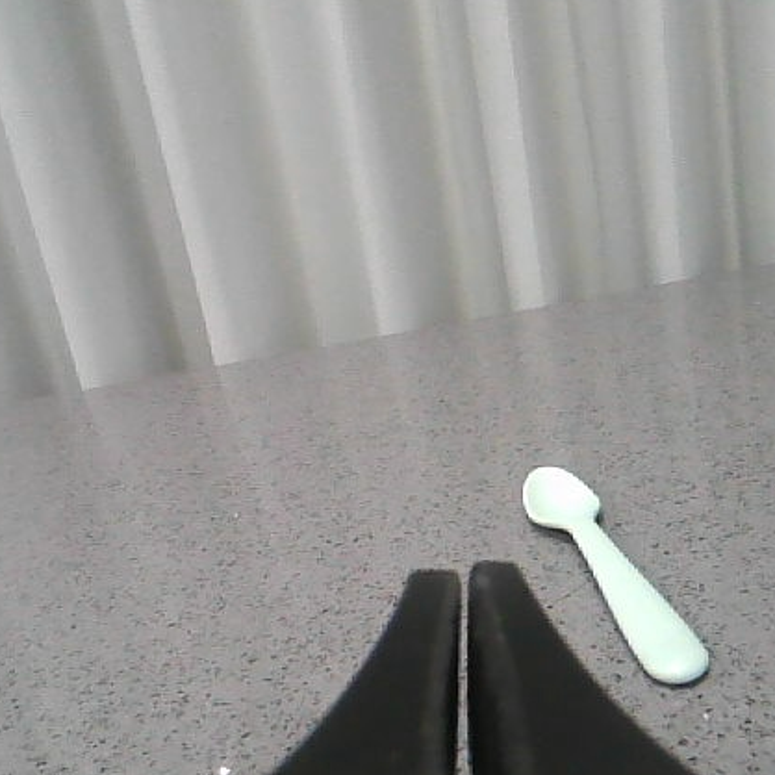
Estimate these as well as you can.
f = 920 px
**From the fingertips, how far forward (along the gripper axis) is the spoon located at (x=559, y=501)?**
The spoon located at (x=559, y=501): 27.4 centimetres.

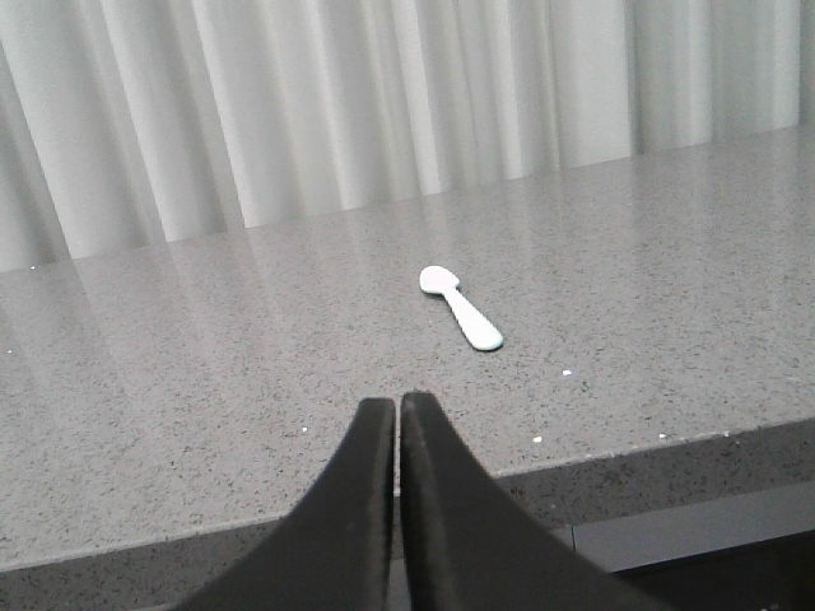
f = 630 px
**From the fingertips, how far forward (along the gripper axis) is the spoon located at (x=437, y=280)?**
The spoon located at (x=437, y=280): 40.9 centimetres.

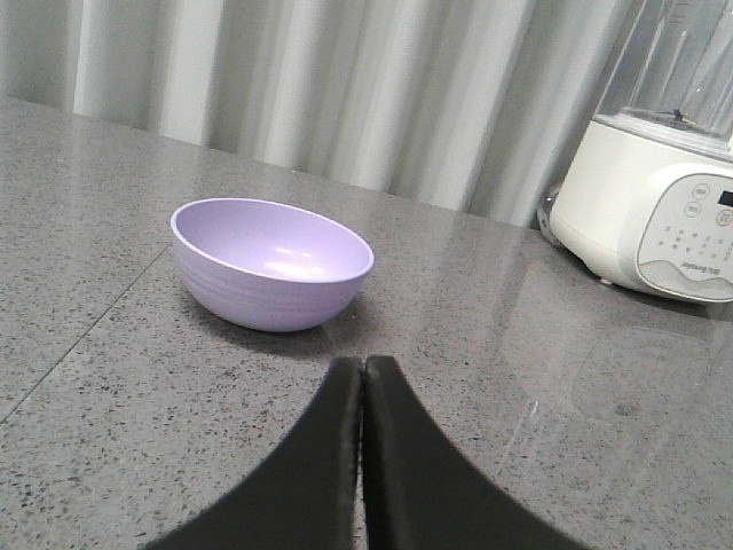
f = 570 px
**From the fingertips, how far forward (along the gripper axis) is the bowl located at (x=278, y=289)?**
The bowl located at (x=278, y=289): 20.0 centimetres.

